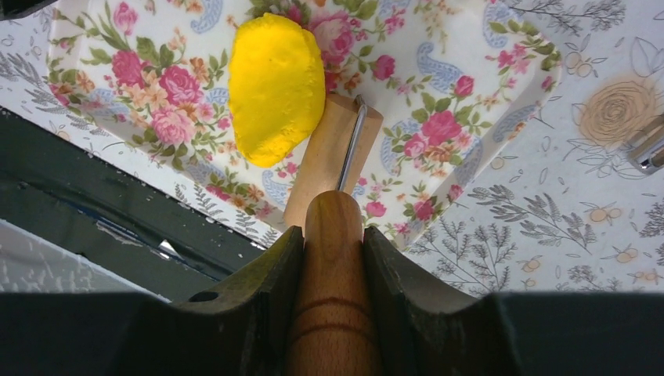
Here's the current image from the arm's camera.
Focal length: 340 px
**I'd like to know which is nearer the camera: the wooden rolling pin near (333, 258) or pixel (234, 225).**
the wooden rolling pin near (333, 258)

**Judge whether pixel (308, 197) lies more than 40 centimetres away from the camera. Write 1 for yes and 0 for no.**
0

**Is the distance from the camera to pixel (72, 320) smaller than the distance from the camera to pixel (643, 46)? Write 1 for yes and 0 for no.**
1

**Straight-line distance, the wooden rolling pin near (333, 258) to pixel (249, 146)? Round it. Don't use digits.**
thirteen centimetres

